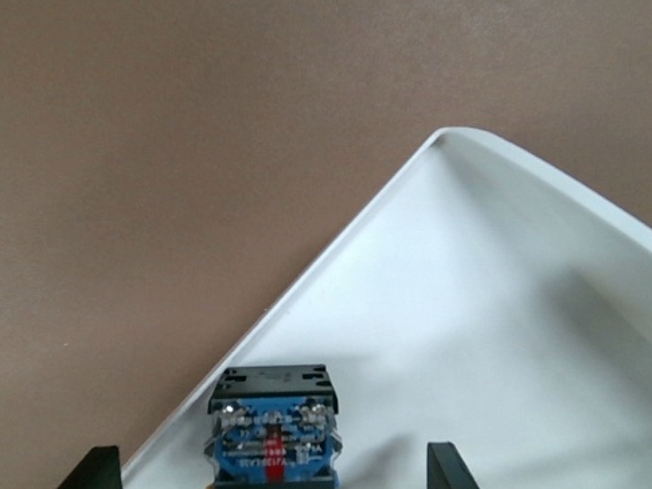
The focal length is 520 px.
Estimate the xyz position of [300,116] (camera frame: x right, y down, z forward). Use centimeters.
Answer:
(-1.2, -5.8, 23.8)

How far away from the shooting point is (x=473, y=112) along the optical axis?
0.242 metres

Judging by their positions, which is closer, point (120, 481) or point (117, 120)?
point (120, 481)

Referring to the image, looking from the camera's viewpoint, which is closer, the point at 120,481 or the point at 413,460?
the point at 120,481

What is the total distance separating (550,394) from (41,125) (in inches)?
10.14

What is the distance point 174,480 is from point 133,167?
142mm

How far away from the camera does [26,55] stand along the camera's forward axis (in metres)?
0.229

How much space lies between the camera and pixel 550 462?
22.9 cm

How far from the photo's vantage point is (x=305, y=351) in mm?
228

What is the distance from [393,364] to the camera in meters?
0.230

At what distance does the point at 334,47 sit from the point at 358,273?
0.335 feet

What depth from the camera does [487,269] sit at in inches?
9.08

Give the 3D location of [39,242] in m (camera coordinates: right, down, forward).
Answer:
(-0.132, -0.001, 0.234)

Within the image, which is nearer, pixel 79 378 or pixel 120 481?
pixel 120 481

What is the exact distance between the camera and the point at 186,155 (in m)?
0.235

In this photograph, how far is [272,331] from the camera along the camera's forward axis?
0.228 meters

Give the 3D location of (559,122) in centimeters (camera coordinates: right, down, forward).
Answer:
(10.8, -5.6, 24.4)

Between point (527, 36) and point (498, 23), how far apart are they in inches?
0.59

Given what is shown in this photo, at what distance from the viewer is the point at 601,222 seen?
20.3cm

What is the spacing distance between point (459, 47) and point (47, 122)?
0.619 ft

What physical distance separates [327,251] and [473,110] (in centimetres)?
9.3
